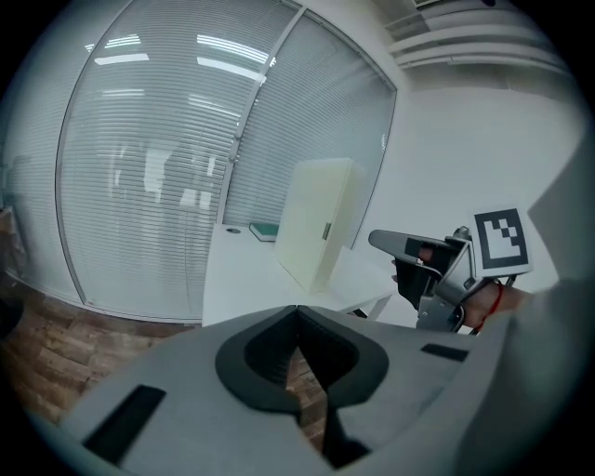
The box seen at column 316, row 222 has a depth from the camera of 13 inches.
Ranking the point at column 378, row 178 and the point at column 317, row 214 by depth, the farther comes out as the point at column 378, row 178.
In this photo, of the point at column 284, row 189 and the point at column 286, row 228, the more distant one is the point at column 284, row 189.
